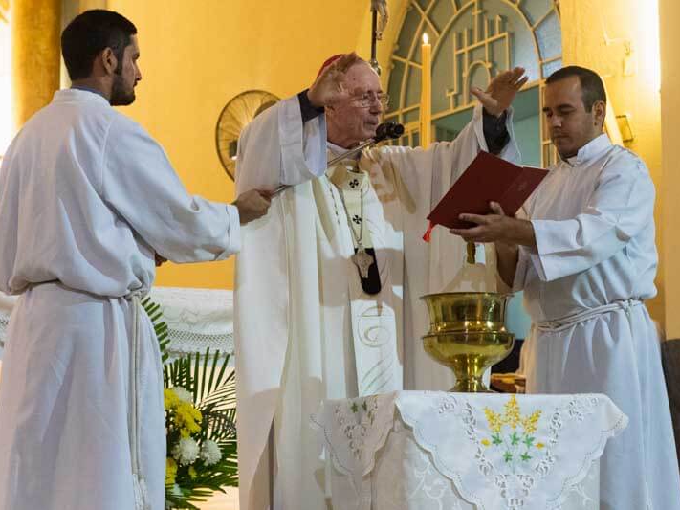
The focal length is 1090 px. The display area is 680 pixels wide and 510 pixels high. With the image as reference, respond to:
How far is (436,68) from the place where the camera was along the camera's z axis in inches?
352

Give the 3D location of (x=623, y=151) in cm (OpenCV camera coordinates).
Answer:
(110, -40, 423)

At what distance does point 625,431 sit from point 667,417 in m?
0.27

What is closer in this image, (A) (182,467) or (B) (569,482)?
(B) (569,482)

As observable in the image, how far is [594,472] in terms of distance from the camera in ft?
11.2

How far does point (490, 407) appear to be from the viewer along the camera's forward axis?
3298mm

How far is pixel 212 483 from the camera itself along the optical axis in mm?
4496

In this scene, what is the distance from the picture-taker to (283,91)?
10238mm

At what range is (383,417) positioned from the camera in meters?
3.28

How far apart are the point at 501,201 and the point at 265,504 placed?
4.52 feet

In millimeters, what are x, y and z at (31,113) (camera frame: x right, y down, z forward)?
(-3268, -1498, 11537)

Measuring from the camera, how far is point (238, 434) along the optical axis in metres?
3.97

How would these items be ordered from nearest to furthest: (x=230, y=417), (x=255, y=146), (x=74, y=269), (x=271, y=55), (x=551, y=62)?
(x=74, y=269)
(x=255, y=146)
(x=230, y=417)
(x=551, y=62)
(x=271, y=55)

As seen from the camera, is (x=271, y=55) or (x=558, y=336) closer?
(x=558, y=336)

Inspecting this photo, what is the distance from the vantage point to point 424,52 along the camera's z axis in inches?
184

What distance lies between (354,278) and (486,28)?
15.5ft

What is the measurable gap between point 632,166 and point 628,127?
209cm

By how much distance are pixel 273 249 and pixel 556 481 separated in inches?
55.1

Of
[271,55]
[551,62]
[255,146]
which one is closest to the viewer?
[255,146]

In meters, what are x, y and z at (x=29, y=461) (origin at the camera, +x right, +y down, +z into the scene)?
(-0.93, 0.62, 3.27)

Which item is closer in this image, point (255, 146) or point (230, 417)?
point (255, 146)

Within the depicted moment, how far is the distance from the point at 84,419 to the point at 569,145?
7.20 feet

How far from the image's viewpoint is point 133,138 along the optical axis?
3.42 meters
